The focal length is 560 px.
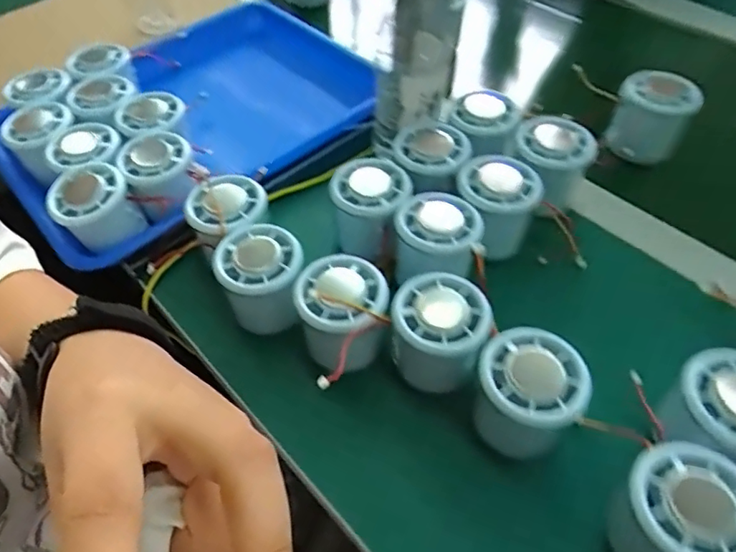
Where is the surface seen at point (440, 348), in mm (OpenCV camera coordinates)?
(41, 42, 323)

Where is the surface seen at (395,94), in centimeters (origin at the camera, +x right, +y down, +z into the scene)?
(2.2, -14.3, 44.3)

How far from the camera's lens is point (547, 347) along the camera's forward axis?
1.045 ft

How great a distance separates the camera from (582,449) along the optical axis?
1.050 feet

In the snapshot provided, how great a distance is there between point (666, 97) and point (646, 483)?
318mm

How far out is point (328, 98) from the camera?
54.9 cm

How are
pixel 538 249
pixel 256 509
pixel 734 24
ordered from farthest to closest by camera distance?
pixel 734 24 > pixel 538 249 > pixel 256 509

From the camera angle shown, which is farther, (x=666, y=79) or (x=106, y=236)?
(x=666, y=79)

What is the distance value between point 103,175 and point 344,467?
0.28 meters

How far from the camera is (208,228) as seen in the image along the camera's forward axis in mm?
388

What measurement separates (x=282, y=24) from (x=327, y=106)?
0.13 m

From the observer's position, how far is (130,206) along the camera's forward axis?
419mm

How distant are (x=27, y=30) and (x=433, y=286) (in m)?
0.94

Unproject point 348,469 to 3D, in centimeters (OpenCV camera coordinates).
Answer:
(-1.3, 12.7, 36.9)

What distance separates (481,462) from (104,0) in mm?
934

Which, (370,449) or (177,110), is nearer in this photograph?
(370,449)

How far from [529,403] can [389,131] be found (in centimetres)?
25.1

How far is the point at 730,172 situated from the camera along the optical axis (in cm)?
72.2

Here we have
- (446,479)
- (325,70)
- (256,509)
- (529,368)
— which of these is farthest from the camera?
(325,70)

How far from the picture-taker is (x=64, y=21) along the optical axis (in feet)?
3.01

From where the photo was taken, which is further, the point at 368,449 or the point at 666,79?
the point at 666,79

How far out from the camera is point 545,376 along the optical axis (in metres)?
0.31

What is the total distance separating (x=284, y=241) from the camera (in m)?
0.37
